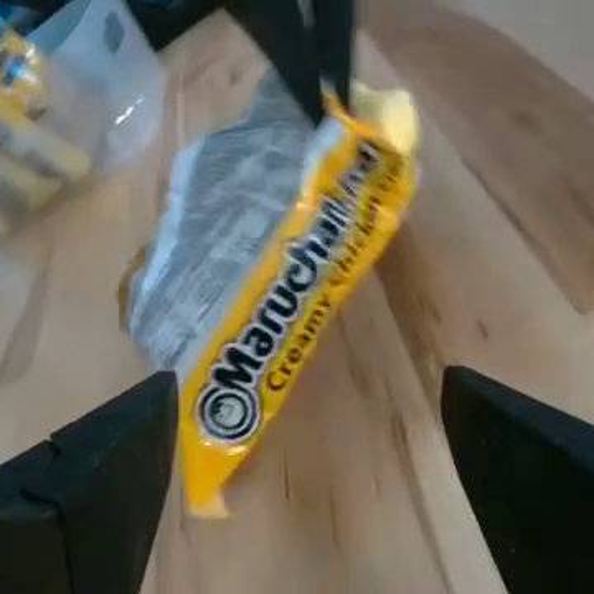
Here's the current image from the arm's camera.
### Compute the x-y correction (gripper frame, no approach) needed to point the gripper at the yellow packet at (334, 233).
0.008 m right, 0.024 m up.

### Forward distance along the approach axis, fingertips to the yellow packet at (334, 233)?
Around 0.034 m.

